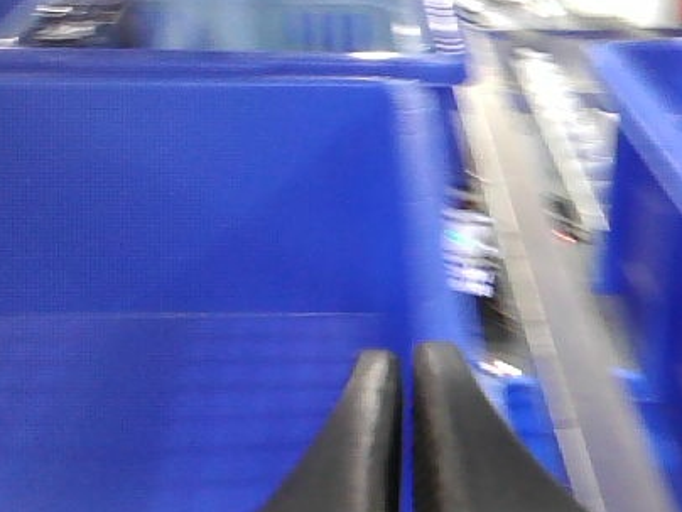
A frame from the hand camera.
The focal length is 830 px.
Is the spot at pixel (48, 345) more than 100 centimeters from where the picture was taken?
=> No
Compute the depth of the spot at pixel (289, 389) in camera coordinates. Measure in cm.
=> Approximately 47 centimeters
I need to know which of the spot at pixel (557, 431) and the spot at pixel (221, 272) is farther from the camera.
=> The spot at pixel (221, 272)
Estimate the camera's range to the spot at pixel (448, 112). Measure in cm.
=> Approximately 49 centimeters
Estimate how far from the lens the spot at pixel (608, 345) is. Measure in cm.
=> Approximately 47 centimeters
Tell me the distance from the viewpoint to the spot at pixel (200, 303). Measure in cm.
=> Approximately 52 centimeters
